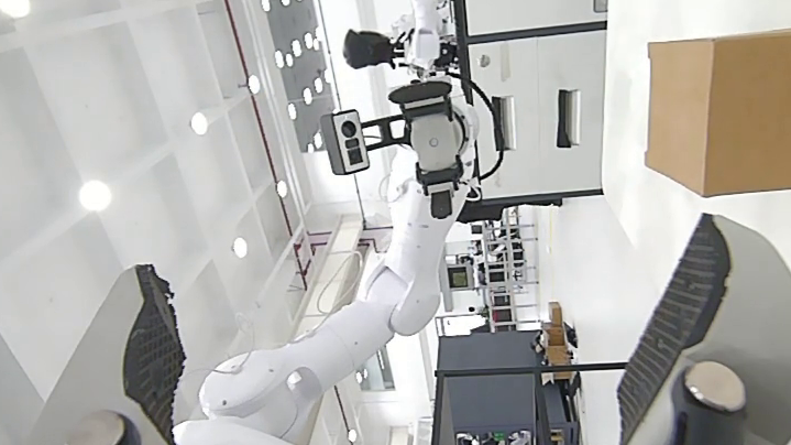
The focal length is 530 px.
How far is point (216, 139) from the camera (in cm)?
607.6
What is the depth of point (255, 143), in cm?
692.9
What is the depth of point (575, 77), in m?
1.004
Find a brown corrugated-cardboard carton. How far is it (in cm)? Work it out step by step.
Position in the image: (750, 111)
Edge pixels: (755, 33), (768, 190)
Size in the image = sqrt((768 - 755)^2 + (190 - 33)^2) = 158 px
Actual size ≈ 8.2 cm
Distance = focal length * actual size / size in the image = 530 * 8.2 / 158 = 27.5 cm
